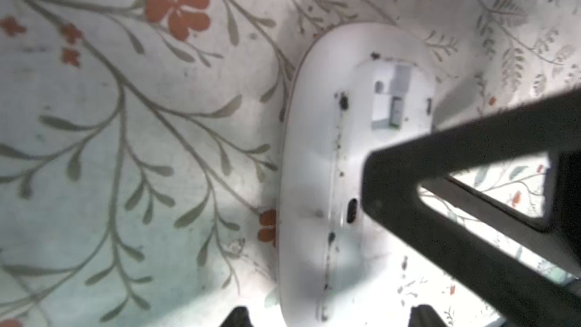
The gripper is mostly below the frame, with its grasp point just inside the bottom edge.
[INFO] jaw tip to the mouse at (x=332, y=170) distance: 1.8 inches
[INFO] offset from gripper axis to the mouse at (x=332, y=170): 0.1 inches to the right, then 1.6 inches up
